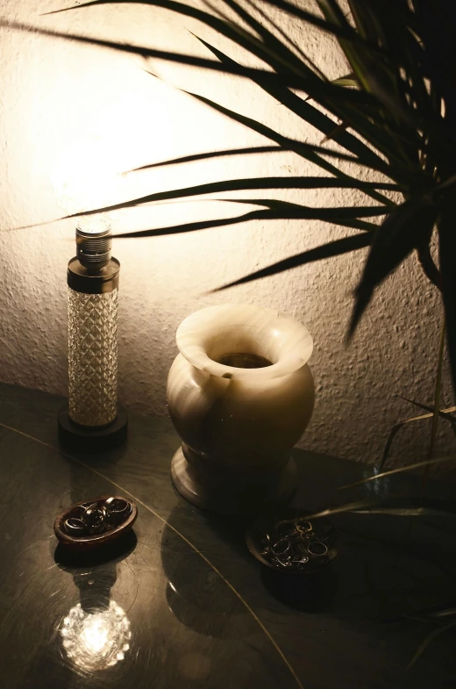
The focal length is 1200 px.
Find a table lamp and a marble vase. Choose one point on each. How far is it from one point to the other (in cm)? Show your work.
Table lamp: pixel (92, 340), depth ≈ 122.6 cm
Marble vase: pixel (238, 405), depth ≈ 113.3 cm
Difference in the image plane ≈ 16.2 cm
Depth difference = 122.6 − 113.3 = 9.3 cm
Straight-line distance = √(difference in the image plane² + depth difference²) = √(16.2² + 9.3²) = 18.7 cm
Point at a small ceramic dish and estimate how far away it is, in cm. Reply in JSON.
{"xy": [102, 534], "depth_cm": 113.9}
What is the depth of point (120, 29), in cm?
117.0
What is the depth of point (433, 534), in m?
1.201
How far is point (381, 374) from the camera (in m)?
1.266
